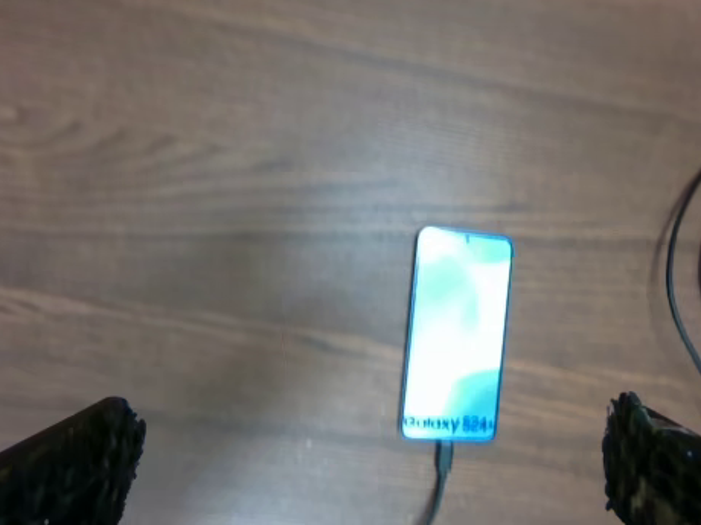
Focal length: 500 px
* **the phone @ (464, 259) span:** 0.159 m
* **the phone @ (464, 259) depth:** 0.375 m
* **the phone @ (464, 259) - width:** 0.073 m
